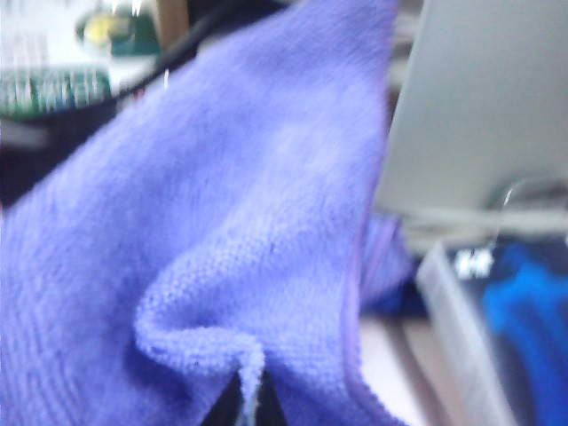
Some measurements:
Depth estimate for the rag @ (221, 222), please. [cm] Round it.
12 centimeters

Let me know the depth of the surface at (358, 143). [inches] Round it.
6 inches

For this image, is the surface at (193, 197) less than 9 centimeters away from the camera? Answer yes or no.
no

